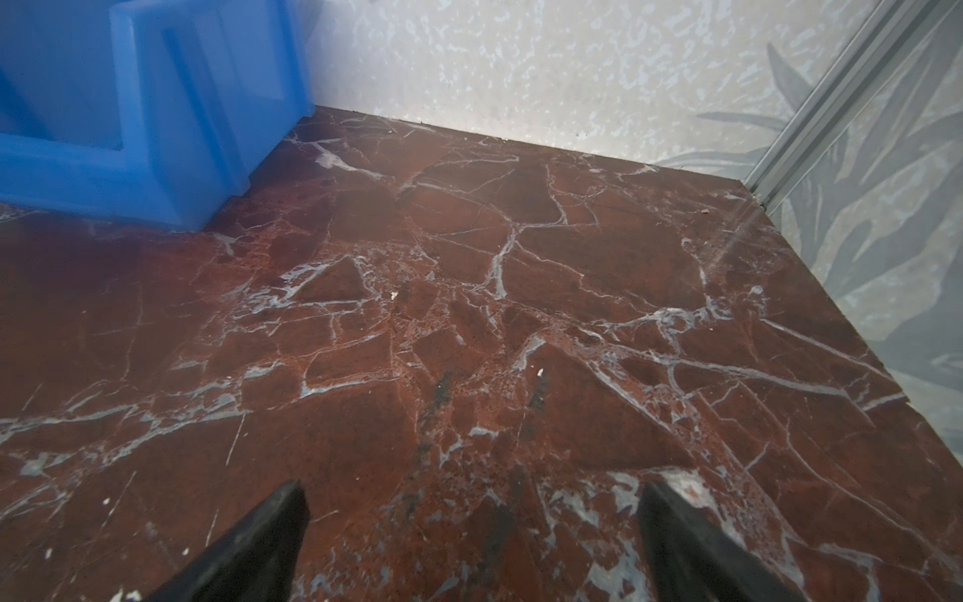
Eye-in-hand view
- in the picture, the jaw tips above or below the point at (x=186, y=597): Above
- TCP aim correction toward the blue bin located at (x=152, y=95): Left by 17cm and up by 10cm
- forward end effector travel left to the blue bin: 15cm
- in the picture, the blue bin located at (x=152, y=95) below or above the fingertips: Above
